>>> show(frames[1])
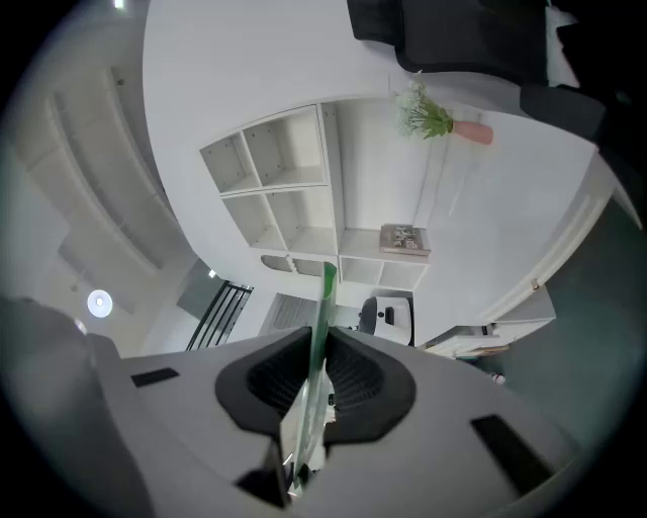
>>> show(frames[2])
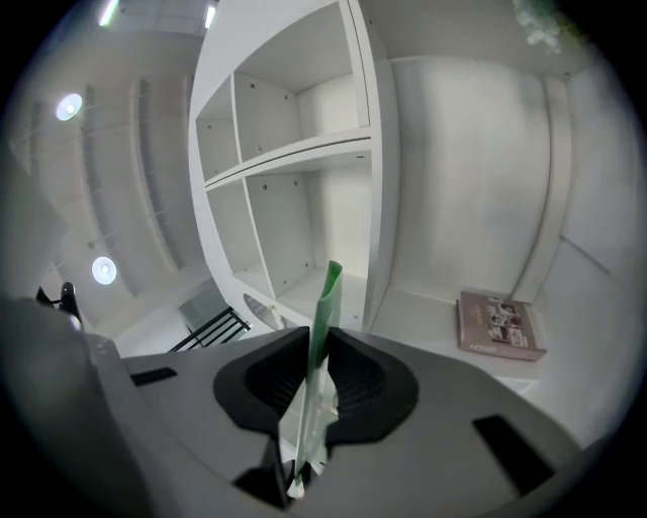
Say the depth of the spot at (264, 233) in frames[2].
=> 41.9 centimetres
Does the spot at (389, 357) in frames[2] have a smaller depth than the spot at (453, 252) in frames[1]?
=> yep
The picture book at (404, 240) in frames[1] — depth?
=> 79.9 centimetres
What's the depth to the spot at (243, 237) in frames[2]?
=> 67.2 centimetres
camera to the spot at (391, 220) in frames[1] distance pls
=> 86.8 centimetres
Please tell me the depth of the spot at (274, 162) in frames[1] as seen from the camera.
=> 68.0 centimetres
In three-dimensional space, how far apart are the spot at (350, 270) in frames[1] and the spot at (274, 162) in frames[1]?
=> 84.7 centimetres
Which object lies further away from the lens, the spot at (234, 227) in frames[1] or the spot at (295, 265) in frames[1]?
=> the spot at (234, 227) in frames[1]
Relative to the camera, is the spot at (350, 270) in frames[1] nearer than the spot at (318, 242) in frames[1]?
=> nope
